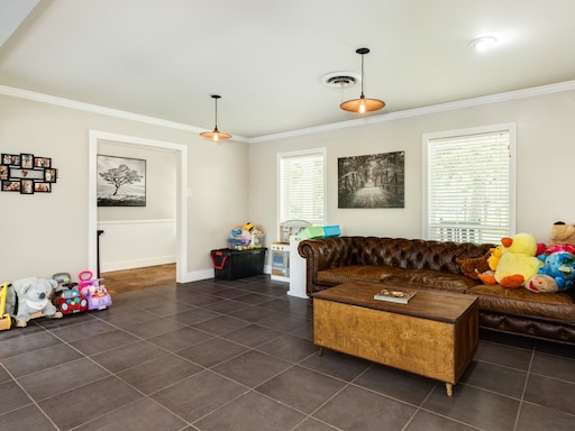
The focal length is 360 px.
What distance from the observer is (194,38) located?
2.89 metres

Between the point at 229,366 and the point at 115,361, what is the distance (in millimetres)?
966

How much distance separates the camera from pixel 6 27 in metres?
2.09

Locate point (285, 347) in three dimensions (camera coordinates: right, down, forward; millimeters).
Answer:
(-11, 1184, 3227)

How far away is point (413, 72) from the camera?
3.53 metres

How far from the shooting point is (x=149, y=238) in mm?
7771

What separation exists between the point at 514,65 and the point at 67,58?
419cm

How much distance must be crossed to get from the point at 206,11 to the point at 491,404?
3.24 meters

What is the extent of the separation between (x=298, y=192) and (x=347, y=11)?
13.2 ft

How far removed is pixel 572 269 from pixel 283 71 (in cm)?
326

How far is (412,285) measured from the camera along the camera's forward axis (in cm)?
374

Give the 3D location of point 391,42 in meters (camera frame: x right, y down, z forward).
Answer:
(0.86, -1.44, 2.89)

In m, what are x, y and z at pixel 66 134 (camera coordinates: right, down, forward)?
(-2.81, -1.04, 4.59)

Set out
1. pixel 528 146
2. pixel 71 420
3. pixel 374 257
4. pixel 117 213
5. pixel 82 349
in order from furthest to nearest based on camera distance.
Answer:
pixel 117 213, pixel 374 257, pixel 528 146, pixel 82 349, pixel 71 420

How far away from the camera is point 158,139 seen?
18.2ft

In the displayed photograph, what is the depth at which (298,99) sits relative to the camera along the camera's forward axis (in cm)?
444

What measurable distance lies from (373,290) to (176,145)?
13.4 feet

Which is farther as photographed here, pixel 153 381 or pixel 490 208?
pixel 490 208

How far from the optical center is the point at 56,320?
4140 millimetres

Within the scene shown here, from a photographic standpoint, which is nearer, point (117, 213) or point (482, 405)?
point (482, 405)

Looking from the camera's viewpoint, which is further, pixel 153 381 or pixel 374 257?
pixel 374 257

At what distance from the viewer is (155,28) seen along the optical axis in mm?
2726

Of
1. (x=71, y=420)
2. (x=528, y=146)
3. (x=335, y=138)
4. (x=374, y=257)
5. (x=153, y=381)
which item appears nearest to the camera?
(x=71, y=420)
